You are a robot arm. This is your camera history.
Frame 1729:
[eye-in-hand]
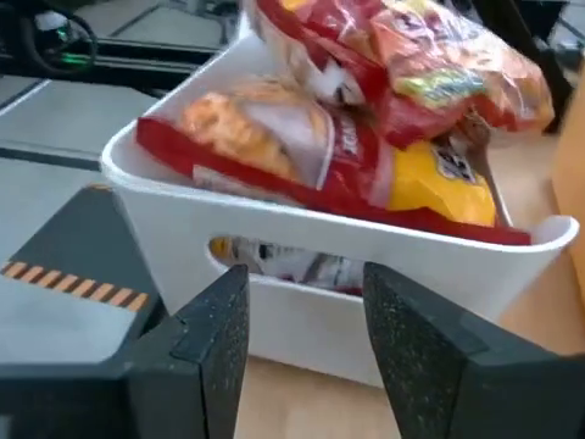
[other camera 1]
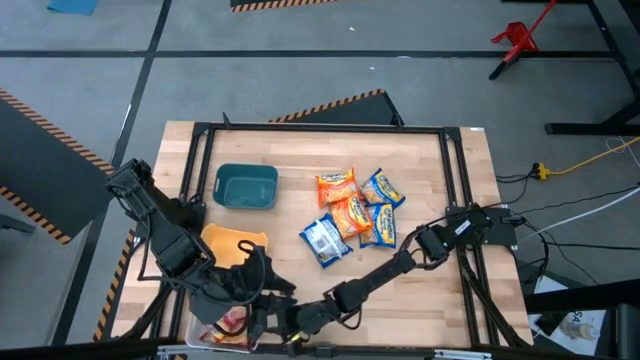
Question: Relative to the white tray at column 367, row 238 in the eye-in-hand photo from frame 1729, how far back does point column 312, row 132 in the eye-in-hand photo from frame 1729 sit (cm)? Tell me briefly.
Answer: 2.4 centimetres more distance.

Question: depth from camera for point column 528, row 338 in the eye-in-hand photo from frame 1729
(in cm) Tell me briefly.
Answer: About 18.0 centimetres from the camera.

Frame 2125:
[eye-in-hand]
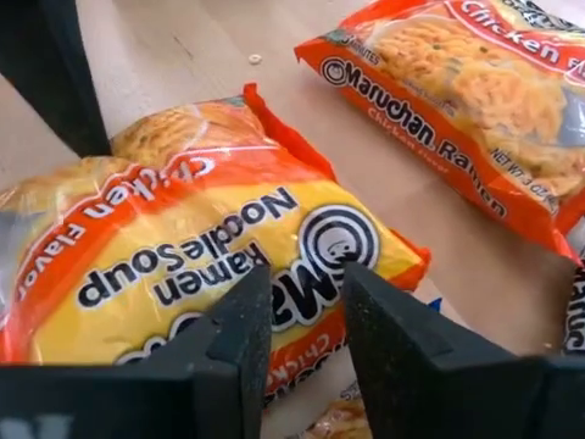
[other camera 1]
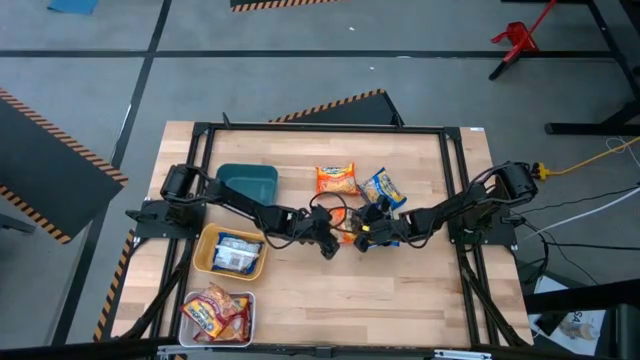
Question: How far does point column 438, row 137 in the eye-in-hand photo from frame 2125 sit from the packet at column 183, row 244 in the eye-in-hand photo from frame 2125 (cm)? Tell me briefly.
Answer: Somewhere around 12.2 centimetres.

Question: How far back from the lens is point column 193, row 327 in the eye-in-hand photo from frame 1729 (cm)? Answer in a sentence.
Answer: That's 6.9 centimetres.

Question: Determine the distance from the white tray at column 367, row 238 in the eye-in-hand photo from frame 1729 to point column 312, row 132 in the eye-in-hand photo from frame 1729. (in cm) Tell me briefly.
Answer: Estimated: 4.4 centimetres.

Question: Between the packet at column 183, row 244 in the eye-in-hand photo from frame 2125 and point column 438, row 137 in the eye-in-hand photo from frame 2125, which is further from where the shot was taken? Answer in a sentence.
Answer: Point column 438, row 137 in the eye-in-hand photo from frame 2125 is further away.

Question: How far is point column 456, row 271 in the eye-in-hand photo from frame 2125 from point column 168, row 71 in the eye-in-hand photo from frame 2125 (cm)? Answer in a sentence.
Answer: My estimate is 16.4 centimetres.

